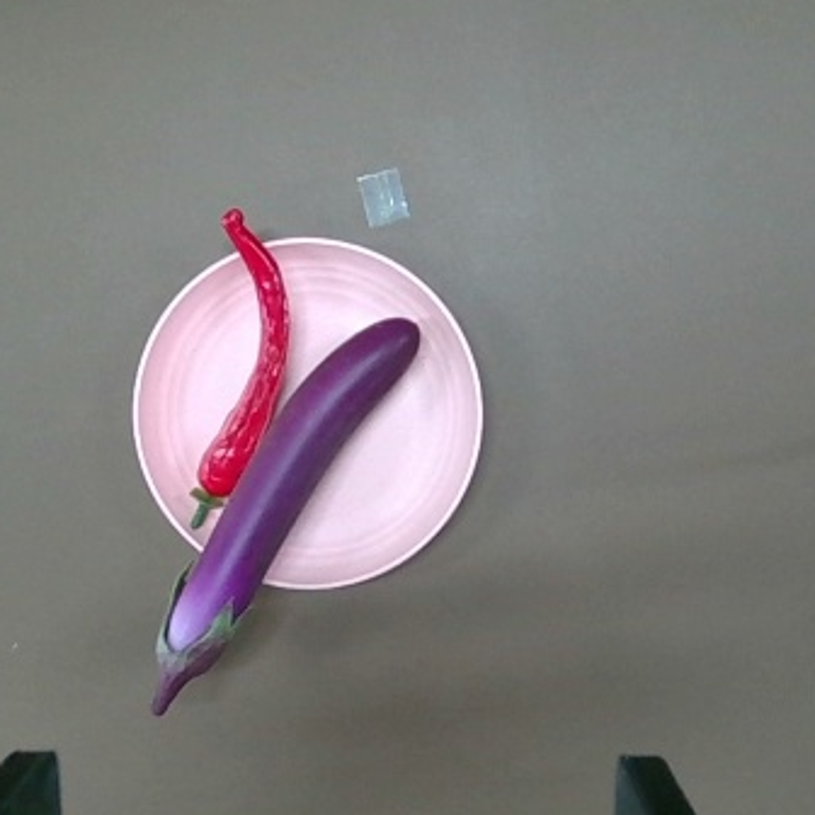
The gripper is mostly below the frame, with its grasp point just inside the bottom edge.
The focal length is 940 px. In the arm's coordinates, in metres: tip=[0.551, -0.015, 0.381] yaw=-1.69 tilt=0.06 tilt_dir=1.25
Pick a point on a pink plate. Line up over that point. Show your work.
Pink plate: pixel (389, 493)
Where the gripper would land: (423, 480)
Gap right in the picture ≈ -0.019 m
Gap up in the picture ≈ -0.007 m
Picture right, in the arm's axes = (cos(yaw), sin(yaw)) = (cos(-1.69), sin(-1.69)) = (-0.119, -0.993)
Picture up, in the arm's axes = (-sin(yaw), cos(yaw)) = (0.993, -0.119)
Move = gap right × picture right + gap up × picture up = -0.019 × (-0.119, -0.993) + (-0.007) × (0.993, -0.119) = (-0.005, 0.020) m
Target = tip + move = (0.551, -0.015) + (-0.005, 0.020) = (0.546, 0.005) m
Length of the move = √((-0.005)² + 0.020²) = 0.021 m
Lined up to begin with (within 0.02 m)? 0.021 ≥ 0.02, so no
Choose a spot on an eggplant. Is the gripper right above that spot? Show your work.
Eggplant: pixel (352, 379)
Where the gripper would land: (423, 480)
Gap right in the picture ≈ -0.036 m
Gap up in the picture ≈ 0.058 m
Picture right, in the arm's axes = (cos(yaw), sin(yaw)) = (cos(-1.69), sin(-1.69)) = (-0.119, -0.993)
Picture up, in the arm's axes = (-sin(yaw), cos(yaw)) = (0.993, -0.119)
Move = gap right × picture right + gap up × picture up = -0.036 × (-0.119, -0.993) + 0.058 × (0.993, -0.119) = (0.062, 0.029) m
Target = tip + move = (0.551, -0.015) + (0.062, 0.029) = (0.613, 0.014) m
Length of the move = √(0.062² + 0.029²) = 0.068 m
Lined up (within 0.02 m)? 0.068 ≥ 0.02, so no
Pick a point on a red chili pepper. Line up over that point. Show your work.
Red chili pepper: pixel (229, 457)
Where the gripper would land: (423, 480)
Gap right in the picture ≈ -0.109 m
Gap up in the picture ≈ 0.015 m
Picture right, in the arm's axes = (cos(yaw), sin(yaw)) = (cos(-1.69), sin(-1.69)) = (-0.119, -0.993)
Picture up, in the arm's axes = (-sin(yaw), cos(yaw)) = (0.993, -0.119)
Move = gap right × picture right + gap up × picture up = -0.109 × (-0.119, -0.993) + 0.015 × (0.993, -0.119) = (0.028, 0.106) m
Target = tip + move = (0.551, -0.015) + (0.028, 0.106) = (0.579, 0.091) m
Length of the move = √(0.028² + 0.106²) = 0.110 m
Lined up to begin with (within 0.02 m)? 0.110 ≥ 0.02, so no
